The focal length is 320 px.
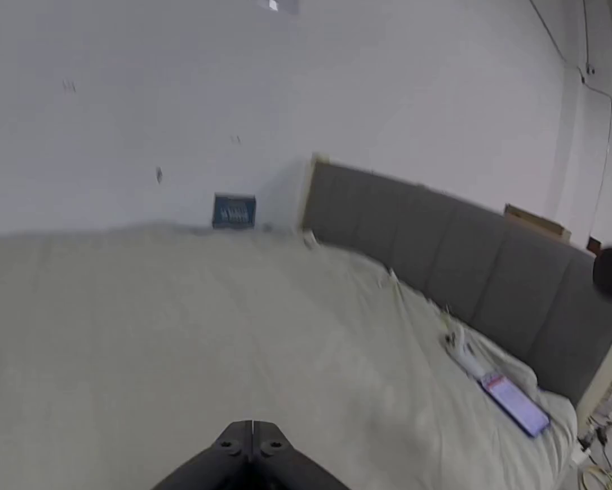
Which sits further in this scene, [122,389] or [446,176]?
[446,176]

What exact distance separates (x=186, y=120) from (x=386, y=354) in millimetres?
968

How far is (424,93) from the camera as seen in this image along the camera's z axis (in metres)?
1.650

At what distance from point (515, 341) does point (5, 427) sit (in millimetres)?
896

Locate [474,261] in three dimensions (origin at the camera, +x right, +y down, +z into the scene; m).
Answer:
(0.407, 0.029, 0.713)

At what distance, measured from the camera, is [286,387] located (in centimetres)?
43.1

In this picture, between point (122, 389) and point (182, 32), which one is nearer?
point (122, 389)

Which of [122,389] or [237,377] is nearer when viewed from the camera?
[122,389]

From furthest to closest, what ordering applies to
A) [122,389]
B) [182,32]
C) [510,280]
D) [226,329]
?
1. [182,32]
2. [510,280]
3. [226,329]
4. [122,389]

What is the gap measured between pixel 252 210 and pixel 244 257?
17.95 inches

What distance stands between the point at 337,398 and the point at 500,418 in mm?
318

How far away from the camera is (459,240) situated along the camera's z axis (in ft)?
2.474

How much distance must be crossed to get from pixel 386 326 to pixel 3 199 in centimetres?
118.7

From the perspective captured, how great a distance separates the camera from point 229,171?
1.176 m

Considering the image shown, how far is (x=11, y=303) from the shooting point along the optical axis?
39.7 centimetres

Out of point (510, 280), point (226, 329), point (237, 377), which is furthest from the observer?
point (510, 280)

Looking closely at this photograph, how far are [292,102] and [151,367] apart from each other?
1.144 metres

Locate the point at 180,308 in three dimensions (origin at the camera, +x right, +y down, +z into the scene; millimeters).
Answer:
(-230, 115, 548)

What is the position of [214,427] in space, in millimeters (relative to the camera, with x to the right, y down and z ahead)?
(-104, 217, 327)

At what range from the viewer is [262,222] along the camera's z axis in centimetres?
133.4

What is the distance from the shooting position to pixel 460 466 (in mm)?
346

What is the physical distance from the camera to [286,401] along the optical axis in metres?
0.404

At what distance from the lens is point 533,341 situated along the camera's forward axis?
0.567 meters
